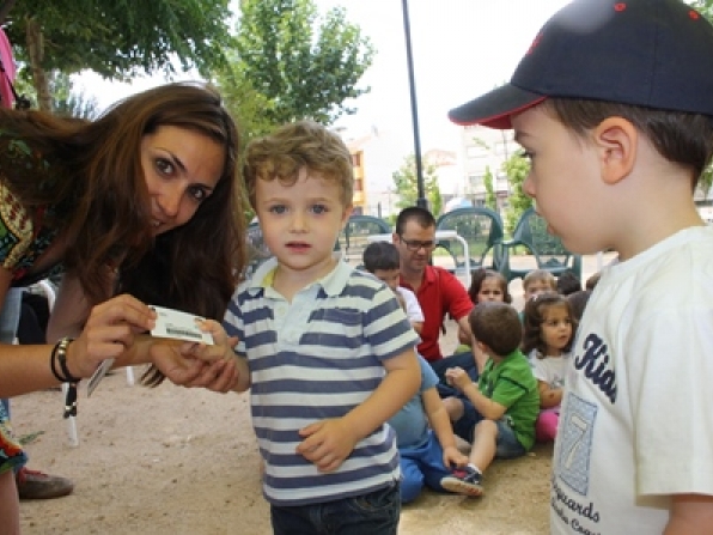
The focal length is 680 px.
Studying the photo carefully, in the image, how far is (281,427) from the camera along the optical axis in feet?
5.09

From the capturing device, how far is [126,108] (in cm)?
170

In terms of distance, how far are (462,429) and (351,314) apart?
2.07m

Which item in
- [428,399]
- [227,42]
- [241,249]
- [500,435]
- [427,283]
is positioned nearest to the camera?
[241,249]

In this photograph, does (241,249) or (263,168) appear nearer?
(263,168)

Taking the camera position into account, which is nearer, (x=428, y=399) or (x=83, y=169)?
(x=83, y=169)

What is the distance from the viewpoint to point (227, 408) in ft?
14.2

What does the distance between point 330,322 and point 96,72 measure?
8.44 meters

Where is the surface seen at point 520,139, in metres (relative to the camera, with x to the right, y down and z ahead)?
(0.26, -0.20, 1.06)

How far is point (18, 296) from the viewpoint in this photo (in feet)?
6.40

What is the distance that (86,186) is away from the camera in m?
1.62

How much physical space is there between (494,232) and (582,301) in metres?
3.31

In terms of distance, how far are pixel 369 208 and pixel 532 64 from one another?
35383 mm

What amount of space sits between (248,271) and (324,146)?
0.86m

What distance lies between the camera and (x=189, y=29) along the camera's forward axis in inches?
223

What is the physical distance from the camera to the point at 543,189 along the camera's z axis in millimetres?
1020

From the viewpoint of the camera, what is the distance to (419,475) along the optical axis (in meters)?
2.85

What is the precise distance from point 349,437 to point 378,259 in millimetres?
2363

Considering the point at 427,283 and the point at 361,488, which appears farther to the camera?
the point at 427,283

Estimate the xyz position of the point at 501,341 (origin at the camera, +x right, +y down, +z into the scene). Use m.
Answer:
(0.69, 0.35, 3.21)

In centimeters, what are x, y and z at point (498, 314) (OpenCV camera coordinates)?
(68, 22, 324)

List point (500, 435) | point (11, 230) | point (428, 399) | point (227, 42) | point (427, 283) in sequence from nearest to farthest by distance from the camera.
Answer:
point (11, 230)
point (428, 399)
point (500, 435)
point (427, 283)
point (227, 42)

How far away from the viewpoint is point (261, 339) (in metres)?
1.61
